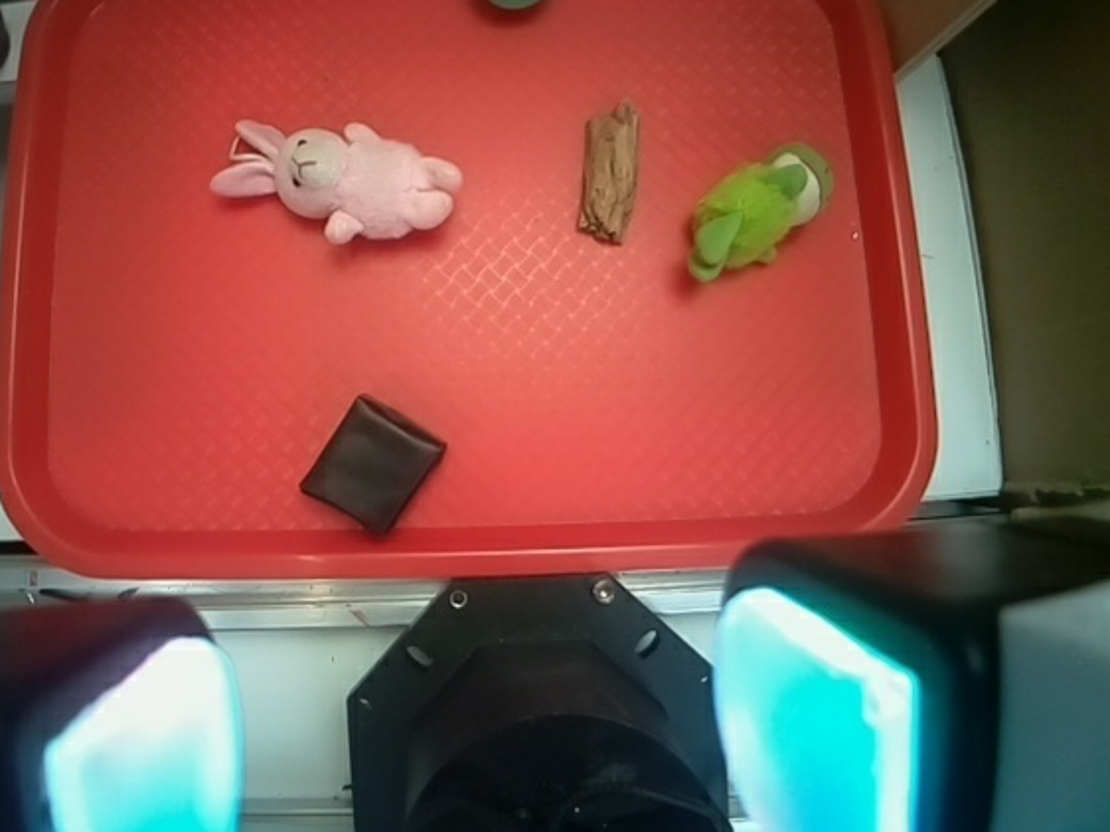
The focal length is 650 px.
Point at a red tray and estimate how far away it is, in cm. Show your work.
Location: (475, 487)
Opposite edges: (4, 252), (914, 242)
Size in pixels = √((914 - 4)² + (252 - 242)²) = 910 px
Actual size ≈ 41.4 cm
Depth = focal length · actual size / size in pixels = 650 · 41.4 / 910 = 29.6 cm
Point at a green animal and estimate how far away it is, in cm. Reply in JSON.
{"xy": [755, 212], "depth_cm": 26.7}
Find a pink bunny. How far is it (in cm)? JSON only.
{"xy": [348, 180], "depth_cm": 27.6}
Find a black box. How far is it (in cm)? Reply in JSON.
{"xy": [372, 463], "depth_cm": 26.7}
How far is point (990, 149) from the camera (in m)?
0.299
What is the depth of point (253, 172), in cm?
29.1
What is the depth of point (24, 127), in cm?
29.1
